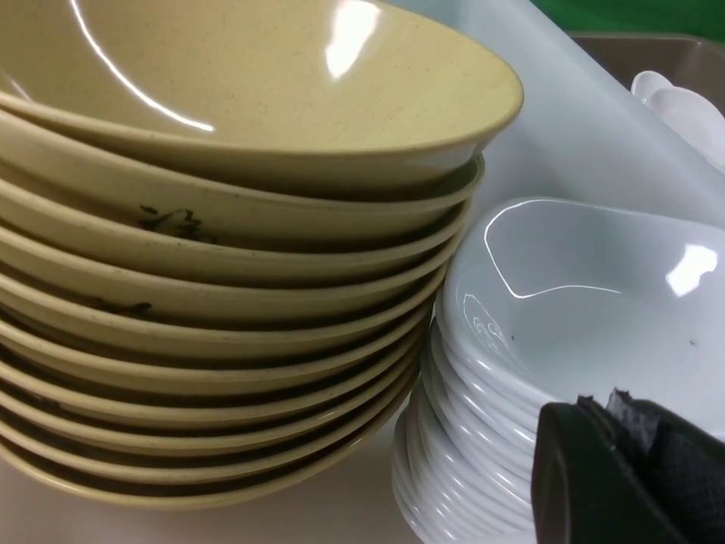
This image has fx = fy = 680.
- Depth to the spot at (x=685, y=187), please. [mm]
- 360 mm
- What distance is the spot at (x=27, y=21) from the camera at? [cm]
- 28.7 cm
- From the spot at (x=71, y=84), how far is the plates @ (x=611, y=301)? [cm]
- 25.8 cm
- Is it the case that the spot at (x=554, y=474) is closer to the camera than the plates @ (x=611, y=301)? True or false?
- True
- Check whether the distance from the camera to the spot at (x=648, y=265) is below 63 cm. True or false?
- True
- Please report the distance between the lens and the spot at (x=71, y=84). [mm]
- 305 mm
